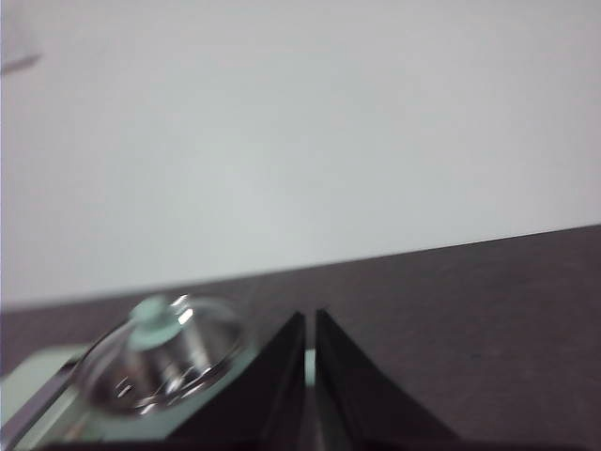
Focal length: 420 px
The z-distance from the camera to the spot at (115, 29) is 70.0 centimeters.
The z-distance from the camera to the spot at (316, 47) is 66.7 centimeters.
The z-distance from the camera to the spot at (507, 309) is 56.0 centimeters.
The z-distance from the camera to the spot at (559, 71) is 63.3 centimeters.
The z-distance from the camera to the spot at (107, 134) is 77.4 centimeters.
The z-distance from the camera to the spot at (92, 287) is 91.4 centimeters.
